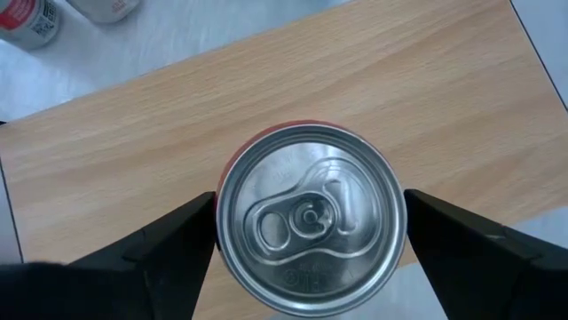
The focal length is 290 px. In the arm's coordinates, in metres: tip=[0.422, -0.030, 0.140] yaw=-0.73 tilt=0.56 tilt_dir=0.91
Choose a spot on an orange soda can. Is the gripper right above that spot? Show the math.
Orange soda can: at (310, 218)
Where the gripper would land: (311, 209)
Offset right in the picture ≈ -0.001 m
Offset up in the picture ≈ -0.003 m
Picture right, in the arm's axes = (cos(yaw), sin(yaw)) = (cos(-0.73), sin(-0.73)) = (0.745, -0.667)
Picture up, in the arm's axes = (-sin(yaw), cos(yaw)) = (0.667, 0.745)
Move = offset right × picture right + offset up × picture up = -0.001 × (0.745, -0.667) + (-0.003) × (0.667, 0.745) = (-0.003, -0.002) m
Goal = tip + move = (0.422, -0.030) + (-0.003, -0.002) = (0.419, -0.032) m
Length of the move = √((-0.003)² + (-0.002)²) = 0.004 m
Lined up (within 0.02 m)? 0.004 < 0.02, so yes
